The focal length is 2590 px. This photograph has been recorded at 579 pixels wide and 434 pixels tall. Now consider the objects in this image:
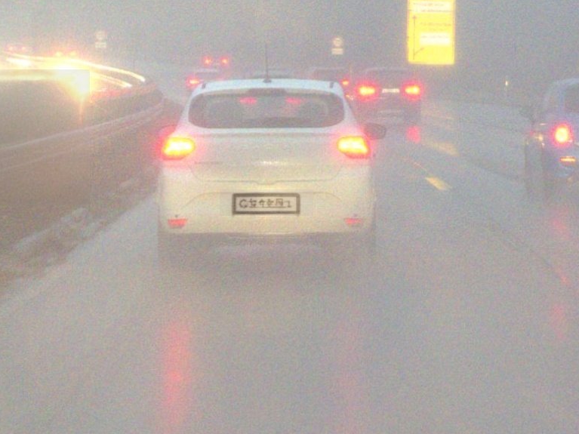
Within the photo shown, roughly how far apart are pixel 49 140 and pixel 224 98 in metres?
14.5

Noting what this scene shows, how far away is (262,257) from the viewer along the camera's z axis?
1909 cm

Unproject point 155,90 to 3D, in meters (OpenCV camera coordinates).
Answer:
(-0.98, -0.92, 19.00)

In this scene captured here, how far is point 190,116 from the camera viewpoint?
62.5 ft

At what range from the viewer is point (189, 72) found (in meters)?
19.0

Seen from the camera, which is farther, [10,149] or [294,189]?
[10,149]

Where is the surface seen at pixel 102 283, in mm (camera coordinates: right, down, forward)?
(-1363, 479, 18977)

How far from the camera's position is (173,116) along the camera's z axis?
19083mm

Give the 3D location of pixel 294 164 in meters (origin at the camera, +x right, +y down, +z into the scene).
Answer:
(0.04, -0.39, 19.10)

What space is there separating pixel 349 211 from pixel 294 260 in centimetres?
54

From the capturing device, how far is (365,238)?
19142 mm

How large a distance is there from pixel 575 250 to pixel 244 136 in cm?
1211

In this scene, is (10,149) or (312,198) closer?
(312,198)

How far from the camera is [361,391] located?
1915 centimetres

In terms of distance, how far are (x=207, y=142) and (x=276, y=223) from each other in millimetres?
787

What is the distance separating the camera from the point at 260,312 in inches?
751

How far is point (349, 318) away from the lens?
19.1m

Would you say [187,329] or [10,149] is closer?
[187,329]

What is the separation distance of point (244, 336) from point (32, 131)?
12793 millimetres

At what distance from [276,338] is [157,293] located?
37.1 inches

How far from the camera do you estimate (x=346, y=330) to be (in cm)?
1909
